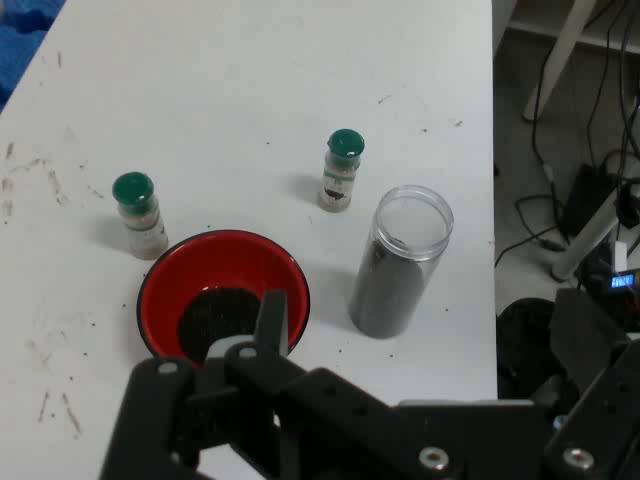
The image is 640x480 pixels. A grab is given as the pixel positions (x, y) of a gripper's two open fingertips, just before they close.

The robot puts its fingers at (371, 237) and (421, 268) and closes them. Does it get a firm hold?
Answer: No

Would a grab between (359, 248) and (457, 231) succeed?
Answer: Yes

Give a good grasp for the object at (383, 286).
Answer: [[360, 220], [455, 256]]

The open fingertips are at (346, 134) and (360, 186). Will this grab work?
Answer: Yes

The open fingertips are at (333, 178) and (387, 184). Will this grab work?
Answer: No

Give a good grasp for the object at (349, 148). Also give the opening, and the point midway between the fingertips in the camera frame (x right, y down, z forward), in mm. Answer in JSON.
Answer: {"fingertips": [[315, 155], [370, 165]], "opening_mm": 59, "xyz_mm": [24, -83, 637]}

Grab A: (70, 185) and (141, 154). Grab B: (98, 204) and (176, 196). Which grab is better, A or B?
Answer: B

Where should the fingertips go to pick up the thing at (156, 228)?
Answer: [[107, 214], [168, 199]]

